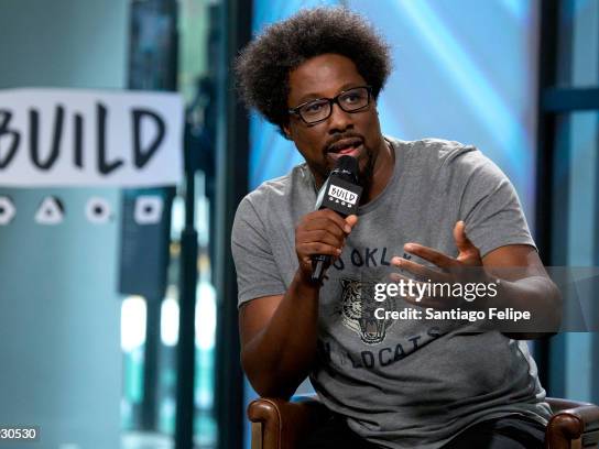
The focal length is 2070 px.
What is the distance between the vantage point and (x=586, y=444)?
4039 mm

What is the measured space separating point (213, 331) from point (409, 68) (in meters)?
1.13

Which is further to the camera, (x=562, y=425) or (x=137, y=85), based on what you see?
(x=137, y=85)

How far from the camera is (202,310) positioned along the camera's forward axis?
7.19m

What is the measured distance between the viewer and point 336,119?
3949 millimetres

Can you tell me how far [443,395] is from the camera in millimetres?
3810

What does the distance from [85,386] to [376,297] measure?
12.3 feet

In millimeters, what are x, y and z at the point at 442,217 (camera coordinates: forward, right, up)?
(3947, 272, 14)

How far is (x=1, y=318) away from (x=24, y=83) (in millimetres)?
794

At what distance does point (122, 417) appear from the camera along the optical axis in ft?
23.3

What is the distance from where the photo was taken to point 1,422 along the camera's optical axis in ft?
22.6

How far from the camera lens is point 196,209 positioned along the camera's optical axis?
7.16 metres

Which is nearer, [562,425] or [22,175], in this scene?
[562,425]

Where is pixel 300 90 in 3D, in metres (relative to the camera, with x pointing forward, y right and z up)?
(4.12, 0.00, 0.27)

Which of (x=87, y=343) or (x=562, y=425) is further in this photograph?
(x=87, y=343)

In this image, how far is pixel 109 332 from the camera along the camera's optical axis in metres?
7.08

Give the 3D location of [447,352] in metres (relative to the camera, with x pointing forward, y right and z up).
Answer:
(3.82, 0.27, -0.24)

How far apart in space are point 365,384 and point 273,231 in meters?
0.42

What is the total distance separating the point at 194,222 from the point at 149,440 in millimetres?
771

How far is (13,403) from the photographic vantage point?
22.8 feet

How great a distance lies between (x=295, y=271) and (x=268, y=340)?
17 cm
